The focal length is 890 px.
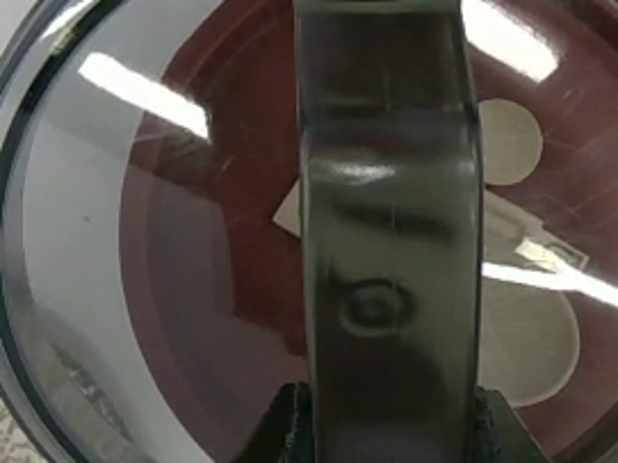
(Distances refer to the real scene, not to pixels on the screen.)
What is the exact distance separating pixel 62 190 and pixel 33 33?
0.03 meters

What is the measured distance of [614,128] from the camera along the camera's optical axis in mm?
149

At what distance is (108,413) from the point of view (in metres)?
0.17

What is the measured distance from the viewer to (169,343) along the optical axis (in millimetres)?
169

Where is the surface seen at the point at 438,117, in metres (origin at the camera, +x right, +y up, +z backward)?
(0.016, 0.014, -0.110)

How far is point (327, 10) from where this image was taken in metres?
0.12

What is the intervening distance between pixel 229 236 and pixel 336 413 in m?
0.06

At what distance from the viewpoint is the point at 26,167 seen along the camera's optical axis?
0.492 ft

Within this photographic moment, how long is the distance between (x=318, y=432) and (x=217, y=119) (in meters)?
0.06

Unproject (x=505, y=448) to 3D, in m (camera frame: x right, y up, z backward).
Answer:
(0.024, -0.027, -0.107)

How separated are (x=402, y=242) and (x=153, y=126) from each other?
0.06 meters

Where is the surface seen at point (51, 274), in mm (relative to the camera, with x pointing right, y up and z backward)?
(-43, -8, -157)

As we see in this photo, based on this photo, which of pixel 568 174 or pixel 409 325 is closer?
pixel 409 325

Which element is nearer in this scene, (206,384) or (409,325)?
(409,325)

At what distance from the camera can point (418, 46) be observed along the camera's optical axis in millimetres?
116

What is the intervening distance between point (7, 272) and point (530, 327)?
9.5cm

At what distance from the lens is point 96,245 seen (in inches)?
6.27

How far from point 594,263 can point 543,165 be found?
0.068ft

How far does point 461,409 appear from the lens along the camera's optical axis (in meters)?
0.12

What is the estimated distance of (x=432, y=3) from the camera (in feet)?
0.39
